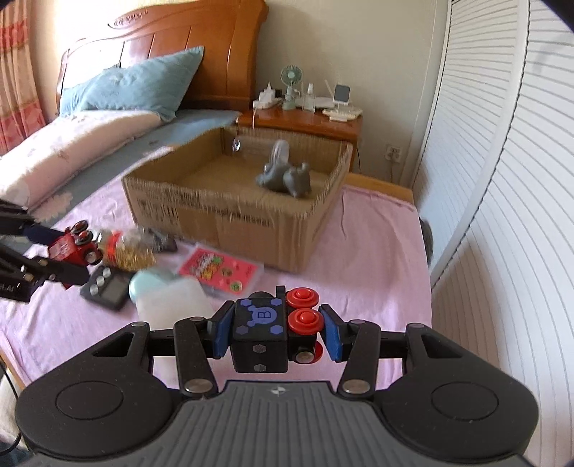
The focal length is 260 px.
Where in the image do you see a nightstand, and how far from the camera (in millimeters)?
[301,122], 928 millimeters

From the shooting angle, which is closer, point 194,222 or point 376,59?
point 194,222

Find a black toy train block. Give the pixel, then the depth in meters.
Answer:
(266, 331), 0.116 meters

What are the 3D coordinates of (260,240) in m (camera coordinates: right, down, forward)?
(-0.018, -0.006, 0.270)

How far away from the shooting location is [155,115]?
2.984ft

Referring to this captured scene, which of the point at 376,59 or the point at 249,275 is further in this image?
the point at 376,59

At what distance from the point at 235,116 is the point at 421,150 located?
894mm

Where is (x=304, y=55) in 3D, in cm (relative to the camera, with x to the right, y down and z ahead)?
(12.0, -91.3, 103.5)

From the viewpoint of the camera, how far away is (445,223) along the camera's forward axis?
28.68 inches

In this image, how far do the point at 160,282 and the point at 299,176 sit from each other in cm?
22.4

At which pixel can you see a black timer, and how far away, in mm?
(104, 287), 252 mm

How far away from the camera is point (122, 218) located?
0.361 m

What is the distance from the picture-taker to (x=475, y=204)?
0.478 metres

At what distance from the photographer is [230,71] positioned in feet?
3.314

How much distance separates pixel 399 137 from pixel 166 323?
1.344m

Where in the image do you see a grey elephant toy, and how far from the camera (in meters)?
(283,178), 0.362 meters

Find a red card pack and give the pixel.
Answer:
(219, 269)

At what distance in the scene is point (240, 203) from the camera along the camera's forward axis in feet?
0.820

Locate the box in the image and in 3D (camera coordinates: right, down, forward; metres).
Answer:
[230, 212], at (-0.049, -0.034, 0.262)

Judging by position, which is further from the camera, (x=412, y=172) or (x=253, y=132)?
(x=412, y=172)

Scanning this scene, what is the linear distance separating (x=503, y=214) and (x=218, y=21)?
52.78 inches

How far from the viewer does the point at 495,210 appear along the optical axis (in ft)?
1.282

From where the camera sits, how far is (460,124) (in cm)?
66.4
